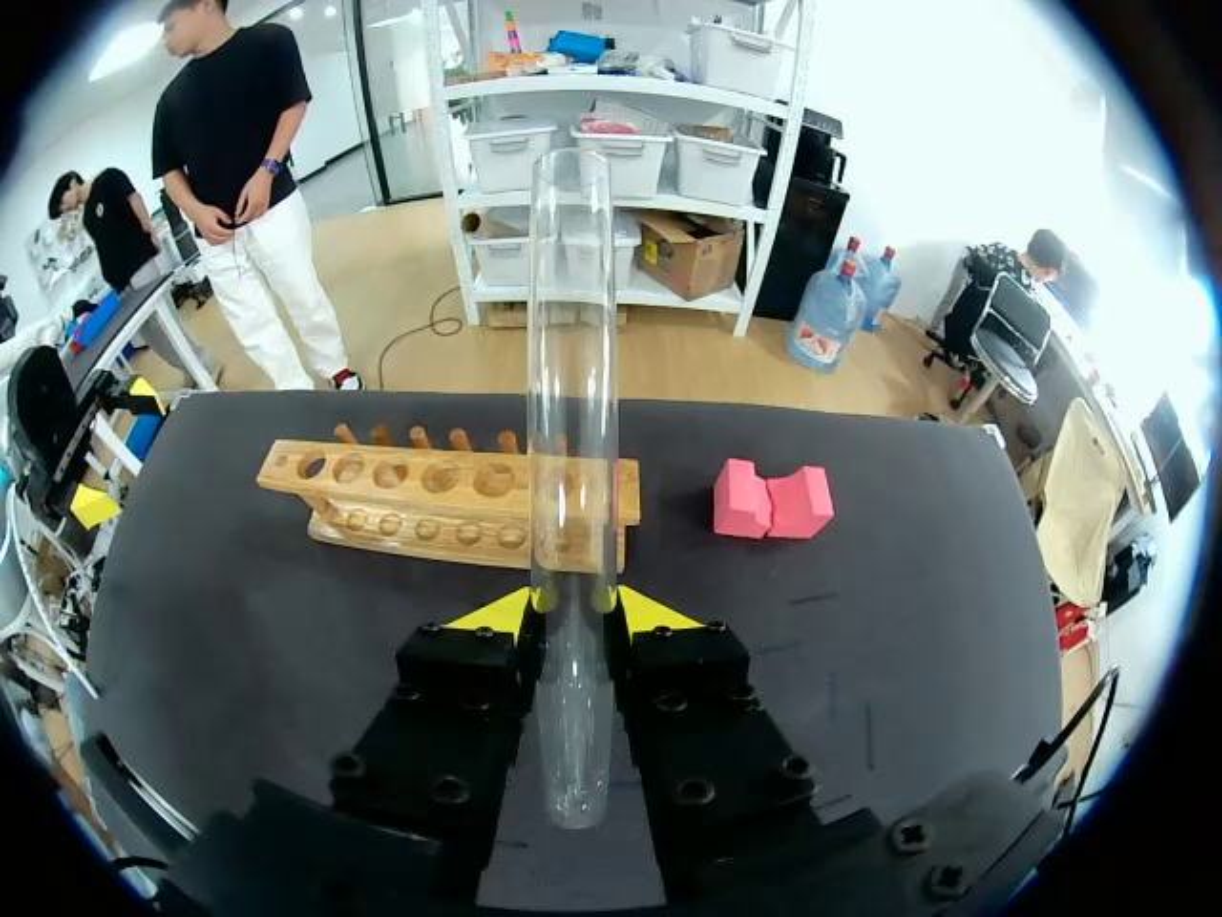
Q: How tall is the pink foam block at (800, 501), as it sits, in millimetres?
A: It stands 39 mm high.
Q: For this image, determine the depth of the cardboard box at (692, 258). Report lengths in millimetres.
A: Roughly 1317 mm.
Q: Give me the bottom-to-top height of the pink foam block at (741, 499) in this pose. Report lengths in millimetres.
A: It's 37 mm tall.
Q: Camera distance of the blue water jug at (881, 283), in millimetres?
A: It's 1455 mm away.
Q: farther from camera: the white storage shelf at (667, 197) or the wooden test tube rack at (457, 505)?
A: The white storage shelf lies farther out.
